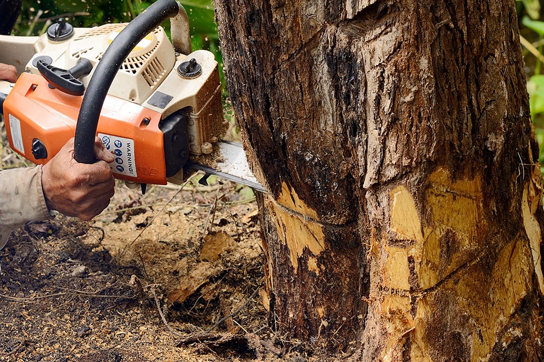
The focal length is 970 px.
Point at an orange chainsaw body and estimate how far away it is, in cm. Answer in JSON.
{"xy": [58, 121], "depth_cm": 143.1}
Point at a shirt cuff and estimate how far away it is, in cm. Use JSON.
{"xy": [20, 196], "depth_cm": 146.3}
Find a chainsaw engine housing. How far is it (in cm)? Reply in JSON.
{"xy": [131, 107], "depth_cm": 139.6}
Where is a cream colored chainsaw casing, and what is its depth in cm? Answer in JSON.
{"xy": [133, 75], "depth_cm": 139.0}
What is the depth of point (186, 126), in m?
1.435
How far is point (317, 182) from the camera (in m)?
1.305
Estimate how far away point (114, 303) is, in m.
1.517
